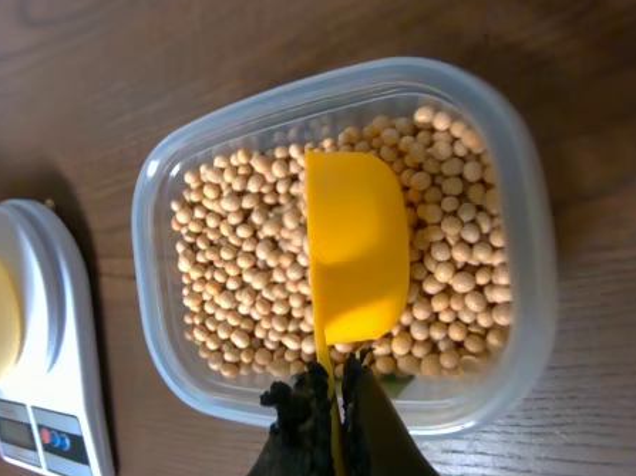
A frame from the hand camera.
(1) What's the range from the camera to the surface at (511,196), in cm?
Solution: 12.5
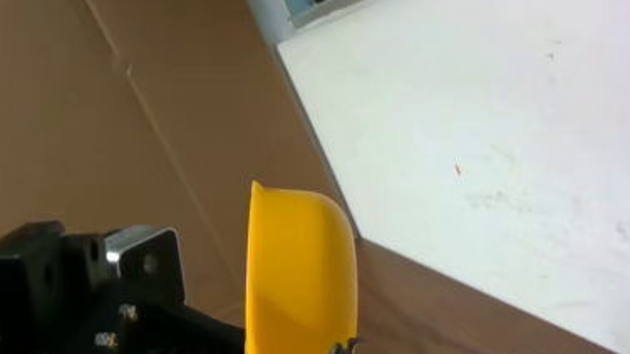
(2) What's the range from the camera to the surface at (371,2), in cm?
Solution: 58.3
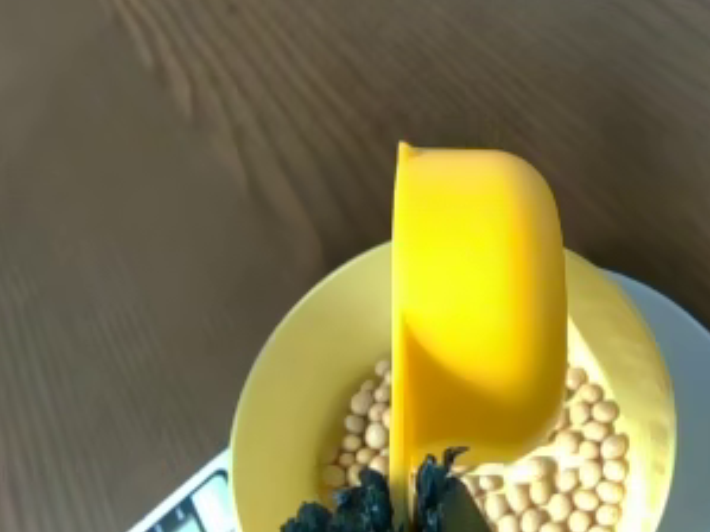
(3) What's the range from the camera to the surface at (96,264), in cm?
Solution: 40.2
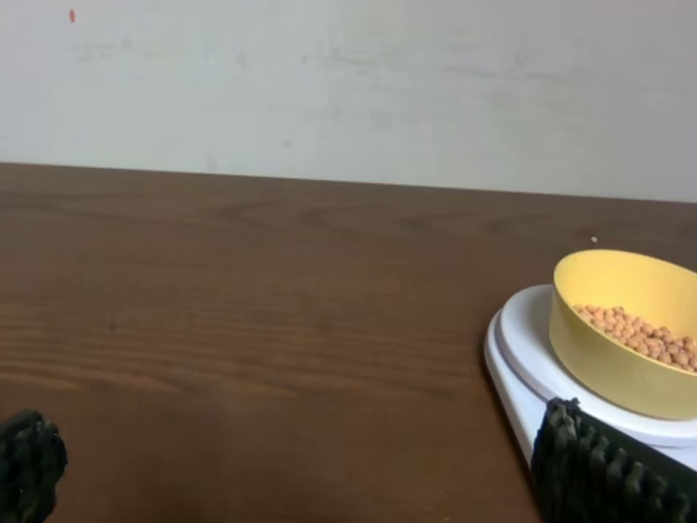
(4) What's the range from the camera to the surface at (143,376), in cm?
Solution: 31.1
